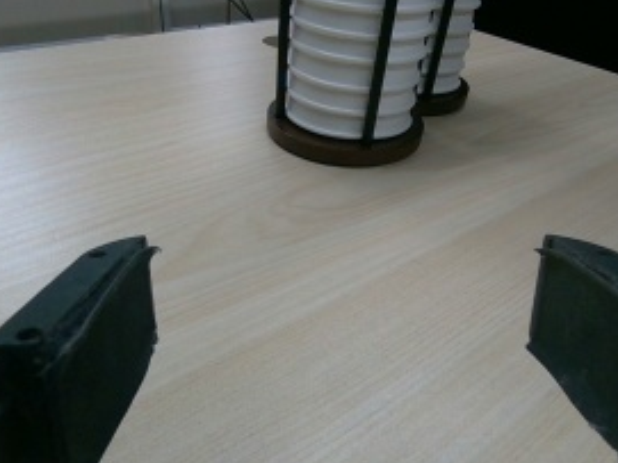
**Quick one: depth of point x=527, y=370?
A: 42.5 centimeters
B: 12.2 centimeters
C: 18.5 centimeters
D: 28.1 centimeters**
C: 18.5 centimeters

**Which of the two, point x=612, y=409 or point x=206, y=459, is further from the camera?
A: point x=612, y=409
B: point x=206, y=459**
B: point x=206, y=459

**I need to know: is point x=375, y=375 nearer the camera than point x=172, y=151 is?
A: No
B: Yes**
B: Yes

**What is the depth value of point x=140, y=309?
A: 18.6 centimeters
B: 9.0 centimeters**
B: 9.0 centimeters

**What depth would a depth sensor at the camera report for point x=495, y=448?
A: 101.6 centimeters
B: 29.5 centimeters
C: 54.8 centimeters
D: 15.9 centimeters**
D: 15.9 centimeters

